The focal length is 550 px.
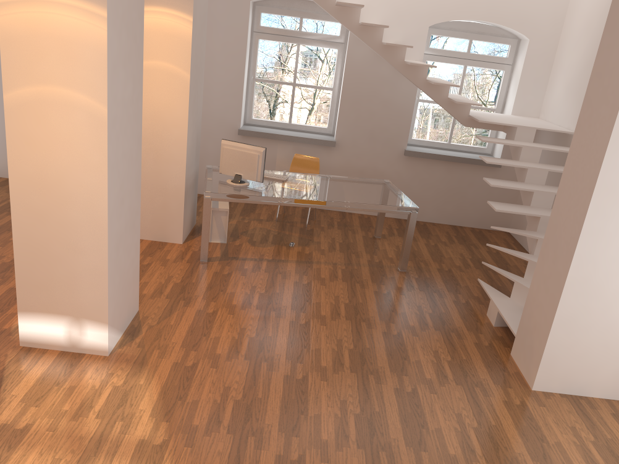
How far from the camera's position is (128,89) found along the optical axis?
3647 millimetres

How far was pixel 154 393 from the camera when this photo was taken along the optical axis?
3585 millimetres

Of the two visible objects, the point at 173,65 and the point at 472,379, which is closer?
the point at 472,379

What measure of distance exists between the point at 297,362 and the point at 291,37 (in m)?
4.86

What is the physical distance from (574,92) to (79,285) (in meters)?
5.77

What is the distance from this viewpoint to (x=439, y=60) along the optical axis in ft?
24.4

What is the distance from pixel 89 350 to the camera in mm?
3895

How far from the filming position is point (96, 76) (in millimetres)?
3254

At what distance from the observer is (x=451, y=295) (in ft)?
18.4

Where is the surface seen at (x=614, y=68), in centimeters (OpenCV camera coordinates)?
(198, -106, 356)

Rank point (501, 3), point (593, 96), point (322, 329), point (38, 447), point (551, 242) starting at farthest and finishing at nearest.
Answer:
point (501, 3)
point (322, 329)
point (551, 242)
point (593, 96)
point (38, 447)

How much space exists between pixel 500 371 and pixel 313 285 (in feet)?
6.26

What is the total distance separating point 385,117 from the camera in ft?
24.3

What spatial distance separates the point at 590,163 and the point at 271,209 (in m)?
4.53

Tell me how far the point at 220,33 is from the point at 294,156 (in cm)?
185

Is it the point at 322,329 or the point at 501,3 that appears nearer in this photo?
the point at 322,329

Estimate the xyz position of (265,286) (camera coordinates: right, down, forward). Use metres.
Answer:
(-0.42, 0.53, 5.27)

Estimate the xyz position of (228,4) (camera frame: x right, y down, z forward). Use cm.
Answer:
(-103, -289, 695)

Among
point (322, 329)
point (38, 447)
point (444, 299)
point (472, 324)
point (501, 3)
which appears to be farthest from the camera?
point (501, 3)

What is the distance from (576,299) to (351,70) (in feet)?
14.4

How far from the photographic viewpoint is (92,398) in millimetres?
3471

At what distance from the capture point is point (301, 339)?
445 cm

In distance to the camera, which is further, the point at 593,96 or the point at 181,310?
the point at 181,310
